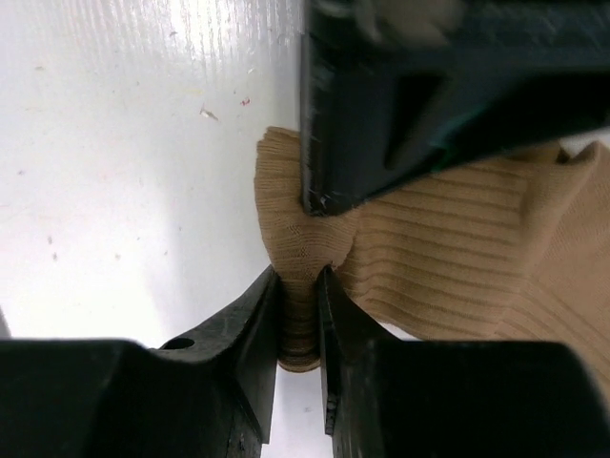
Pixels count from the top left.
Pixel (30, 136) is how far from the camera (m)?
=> 0.14 metres, roughly.
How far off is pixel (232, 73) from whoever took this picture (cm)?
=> Close to 13 centimetres.
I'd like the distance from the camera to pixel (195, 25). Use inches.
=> It's 5 inches away.
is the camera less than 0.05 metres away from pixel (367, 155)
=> Nope
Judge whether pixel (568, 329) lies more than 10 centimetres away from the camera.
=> Yep
